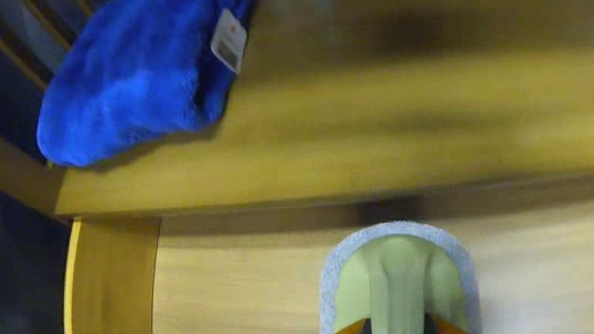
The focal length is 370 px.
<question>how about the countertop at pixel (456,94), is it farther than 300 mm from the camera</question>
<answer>no</answer>
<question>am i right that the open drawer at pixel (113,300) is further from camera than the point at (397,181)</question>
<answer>yes</answer>
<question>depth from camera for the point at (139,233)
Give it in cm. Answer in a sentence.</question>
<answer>Measured from the camera, the point at (139,233) is 35.9 cm away.</answer>
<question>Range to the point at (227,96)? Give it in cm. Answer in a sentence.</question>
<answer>From the viewpoint of this photo, the point at (227,96) is 26.3 cm away.</answer>
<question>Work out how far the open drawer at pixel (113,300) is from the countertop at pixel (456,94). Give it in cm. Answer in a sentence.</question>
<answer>The Euclidean distance from the open drawer at pixel (113,300) to the countertop at pixel (456,94) measures 34.4 cm.</answer>
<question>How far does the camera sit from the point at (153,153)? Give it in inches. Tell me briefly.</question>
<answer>The depth of the point at (153,153) is 10.5 in.</answer>
